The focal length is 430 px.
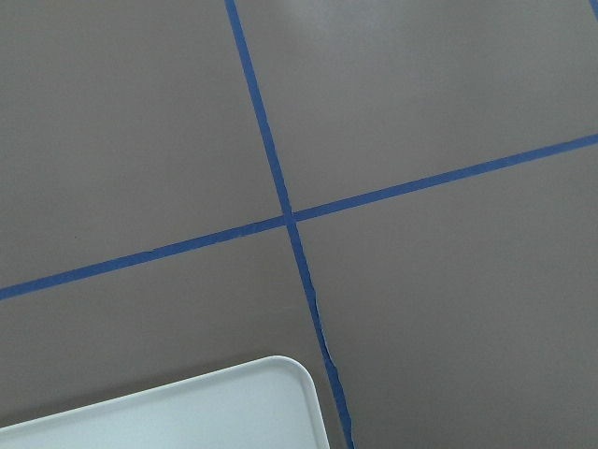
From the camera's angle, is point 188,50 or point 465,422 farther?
point 188,50

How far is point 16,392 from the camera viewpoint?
37.8 centimetres

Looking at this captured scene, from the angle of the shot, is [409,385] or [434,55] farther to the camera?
[434,55]

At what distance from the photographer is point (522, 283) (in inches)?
16.78

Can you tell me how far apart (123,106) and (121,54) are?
5.5 cm

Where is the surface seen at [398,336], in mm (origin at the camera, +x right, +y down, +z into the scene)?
(93, 103, 410)

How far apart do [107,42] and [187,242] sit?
0.219 m

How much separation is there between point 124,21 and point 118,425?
1.272ft

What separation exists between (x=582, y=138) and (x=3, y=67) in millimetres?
593

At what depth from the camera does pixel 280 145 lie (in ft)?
1.415

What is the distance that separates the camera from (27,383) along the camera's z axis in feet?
1.248

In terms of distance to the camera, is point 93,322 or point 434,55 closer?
point 93,322

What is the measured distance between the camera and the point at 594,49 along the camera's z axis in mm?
474

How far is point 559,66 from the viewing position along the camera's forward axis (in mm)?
468

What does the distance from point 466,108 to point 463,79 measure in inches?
1.28

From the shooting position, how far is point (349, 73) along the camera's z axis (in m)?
0.449

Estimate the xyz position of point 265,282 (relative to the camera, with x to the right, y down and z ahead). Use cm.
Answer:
(-3.2, 5.2, 40.9)

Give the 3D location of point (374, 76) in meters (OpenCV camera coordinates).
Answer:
(0.077, -0.156, 0.450)

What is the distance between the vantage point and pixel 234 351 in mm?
397

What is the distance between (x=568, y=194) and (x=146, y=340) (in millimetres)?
439

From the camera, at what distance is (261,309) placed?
0.405 meters
